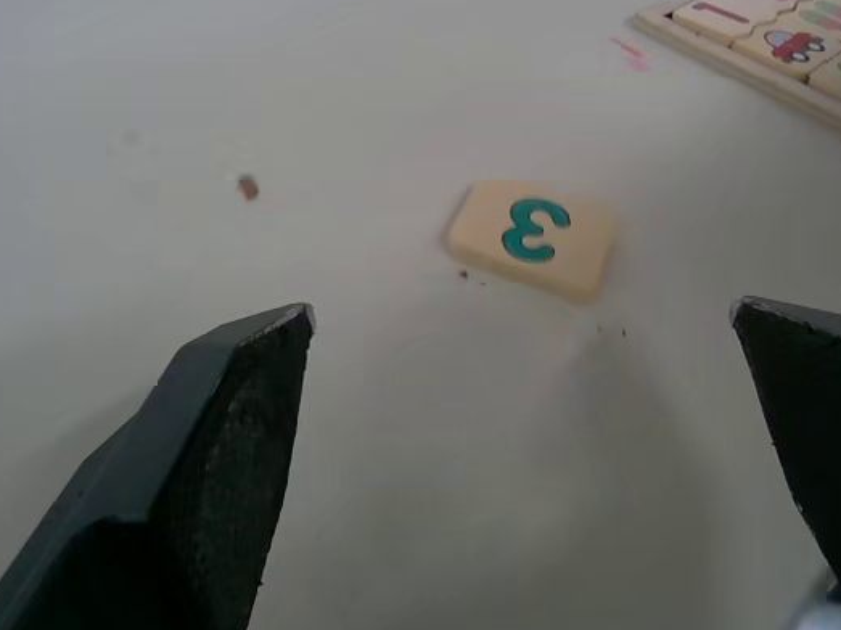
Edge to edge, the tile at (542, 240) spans 3.7 centimeters.
